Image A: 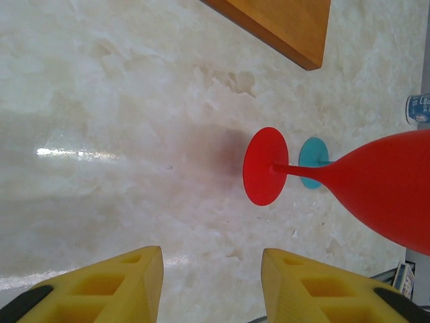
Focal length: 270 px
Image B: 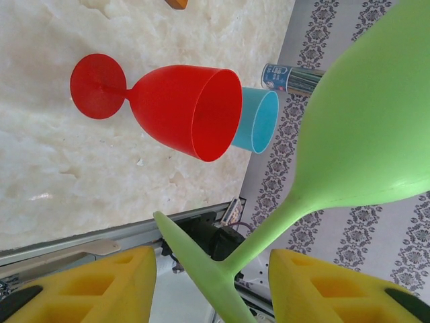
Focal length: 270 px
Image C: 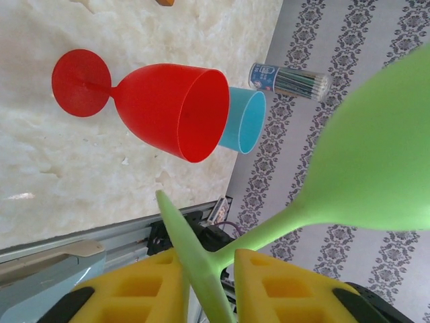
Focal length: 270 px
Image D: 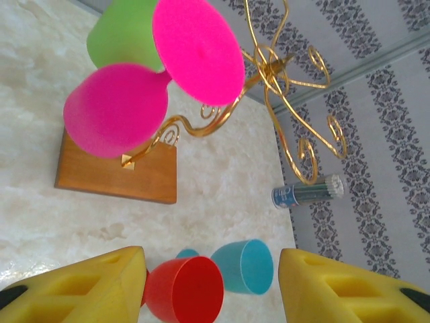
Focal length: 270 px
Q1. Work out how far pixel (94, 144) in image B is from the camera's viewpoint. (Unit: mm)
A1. About 326 millimeters.

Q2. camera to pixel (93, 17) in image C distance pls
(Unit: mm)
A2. About 286 millimeters.

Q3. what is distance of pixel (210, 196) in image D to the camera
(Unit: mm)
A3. About 614 millimeters.

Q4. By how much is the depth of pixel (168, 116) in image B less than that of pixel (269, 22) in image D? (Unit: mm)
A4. 431 millimeters.

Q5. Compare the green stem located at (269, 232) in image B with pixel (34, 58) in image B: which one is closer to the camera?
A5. The green stem located at (269, 232) in image B.

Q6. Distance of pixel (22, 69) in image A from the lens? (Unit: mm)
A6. About 175 millimeters.

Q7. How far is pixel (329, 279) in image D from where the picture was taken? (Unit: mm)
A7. About 70 millimeters.

